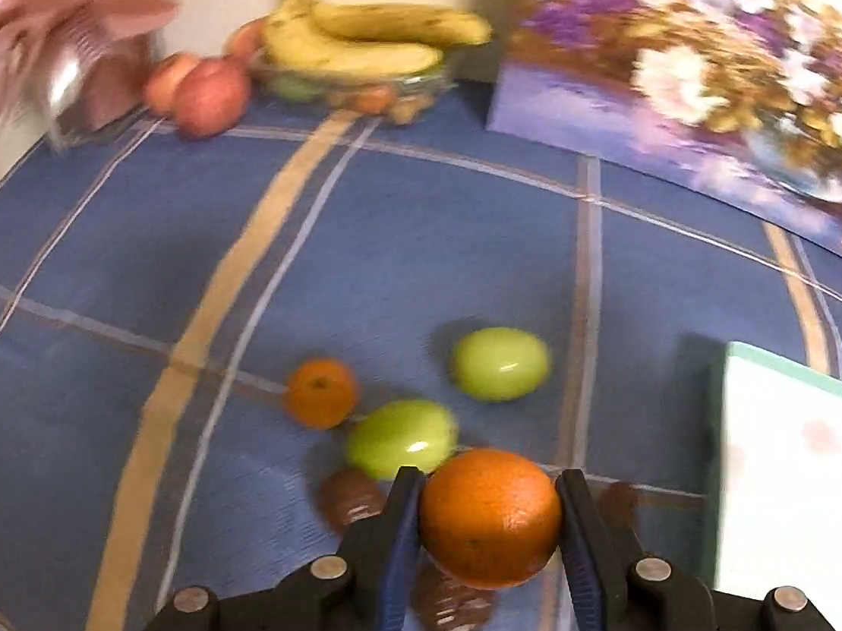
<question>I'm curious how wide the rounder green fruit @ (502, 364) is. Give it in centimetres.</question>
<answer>3.8 cm</answer>
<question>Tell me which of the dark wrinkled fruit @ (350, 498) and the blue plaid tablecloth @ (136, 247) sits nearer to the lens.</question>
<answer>The dark wrinkled fruit</answer>
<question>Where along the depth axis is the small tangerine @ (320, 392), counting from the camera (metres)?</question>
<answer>0.213 m</answer>
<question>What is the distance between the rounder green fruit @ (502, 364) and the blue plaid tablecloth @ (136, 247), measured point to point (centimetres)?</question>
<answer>27.7 cm</answer>
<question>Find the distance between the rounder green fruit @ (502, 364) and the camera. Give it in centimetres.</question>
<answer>23.1 cm</answer>
